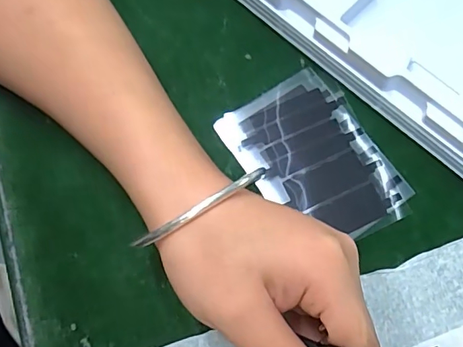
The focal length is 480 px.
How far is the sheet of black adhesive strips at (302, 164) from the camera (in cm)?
26.0
